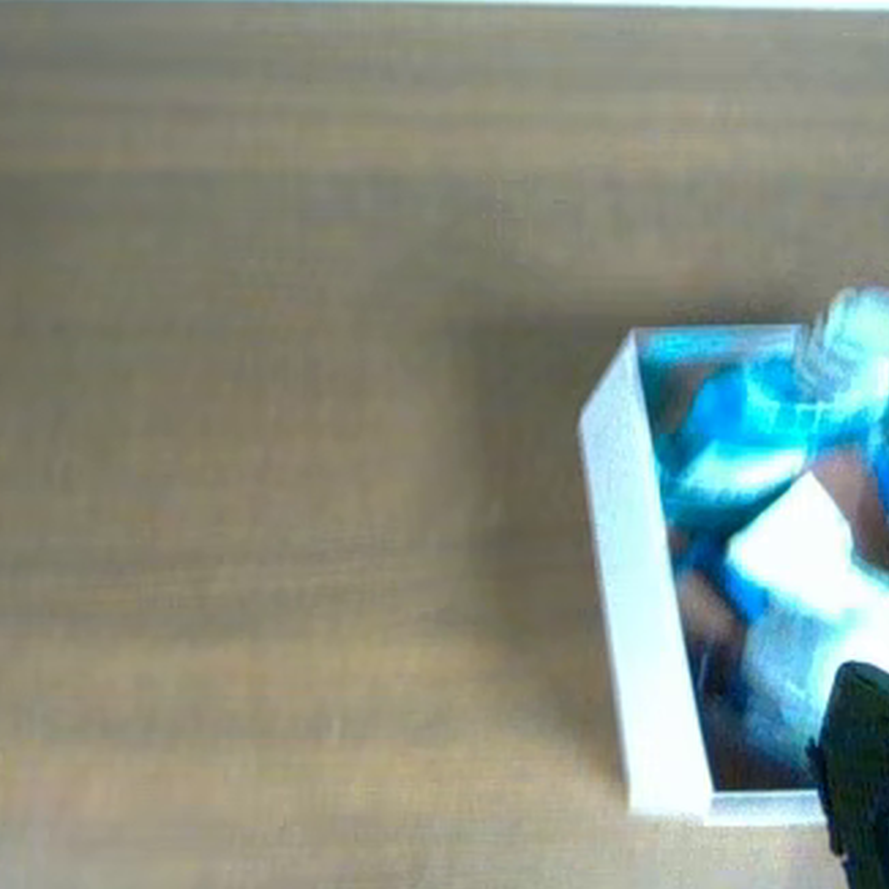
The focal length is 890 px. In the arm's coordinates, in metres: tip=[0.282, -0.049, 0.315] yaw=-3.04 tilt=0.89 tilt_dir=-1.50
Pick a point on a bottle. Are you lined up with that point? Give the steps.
Bottle: at (789, 404)
Spot straight below the gripper: (364, 791)
Gap right in the image ≈ 0.154 m
Gap up in the image ≈ 0.131 m
Image right, in the arm's axes = (cos(yaw), sin(yaw)) = (cos(-3.04), sin(-3.04)) = (-0.995, -0.101)
Image up, in the arm's axes = (-sin(yaw), cos(yaw)) = (0.101, -0.995)
Move = gap right × image right + gap up × image up = 0.154 × (-0.995, -0.101) + 0.131 × (0.101, -0.995) = (-0.140, -0.146) m
Target = tip + move = (0.282, -0.049) + (-0.140, -0.146) = (0.142, -0.195) m
Distance to move = √((-0.140)² + (-0.146)²) = 0.202 m
Lined up (within 0.02 m)? 0.202 ≥ 0.02, so no
